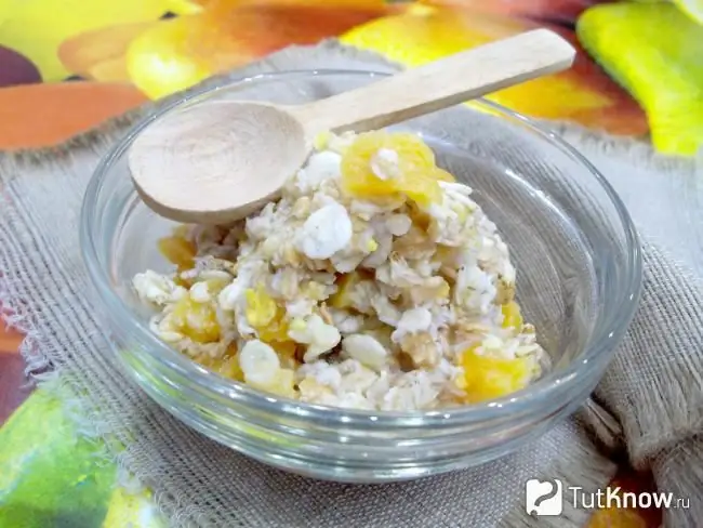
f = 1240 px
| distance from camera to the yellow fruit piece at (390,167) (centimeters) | 29.4 |
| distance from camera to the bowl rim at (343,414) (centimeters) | 26.6 |
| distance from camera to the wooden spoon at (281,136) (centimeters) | 32.8 |
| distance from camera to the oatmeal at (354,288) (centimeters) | 30.1 |
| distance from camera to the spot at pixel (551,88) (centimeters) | 43.4 |
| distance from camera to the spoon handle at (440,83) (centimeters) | 34.0 |
